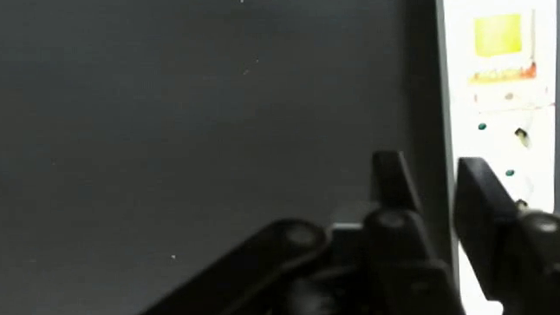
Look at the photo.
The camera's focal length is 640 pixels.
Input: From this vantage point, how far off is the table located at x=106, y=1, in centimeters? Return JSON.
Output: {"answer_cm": 33.3}
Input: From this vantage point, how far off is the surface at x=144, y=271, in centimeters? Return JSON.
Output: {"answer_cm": 41.2}
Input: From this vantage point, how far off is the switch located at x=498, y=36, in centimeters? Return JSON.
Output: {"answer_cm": 28.4}
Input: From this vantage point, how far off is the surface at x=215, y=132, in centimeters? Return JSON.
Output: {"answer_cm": 36.1}
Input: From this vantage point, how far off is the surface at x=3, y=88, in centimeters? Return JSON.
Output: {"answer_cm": 36.2}
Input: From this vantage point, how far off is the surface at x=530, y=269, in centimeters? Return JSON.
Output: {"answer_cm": 11.5}
